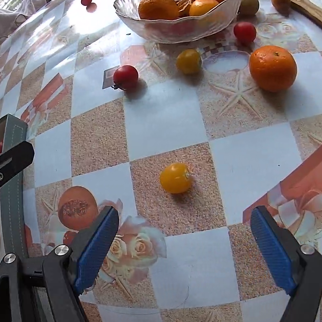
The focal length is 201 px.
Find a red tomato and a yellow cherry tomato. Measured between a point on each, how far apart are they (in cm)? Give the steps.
Red tomato: at (125, 77), depth ≈ 16.2 cm
Yellow cherry tomato: at (176, 177), depth ≈ 13.4 cm
Offset across the image ≈ 9.6 cm
Depth offset = 16.2 - 13.4 = 2.8 cm
Total distance = sqrt(offset across the image^2 + depth offset^2) = sqrt(9.6^2 + 2.8^2) = 10.0 cm
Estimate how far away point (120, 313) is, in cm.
13.5
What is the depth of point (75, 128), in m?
0.184
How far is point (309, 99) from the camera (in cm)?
14.0
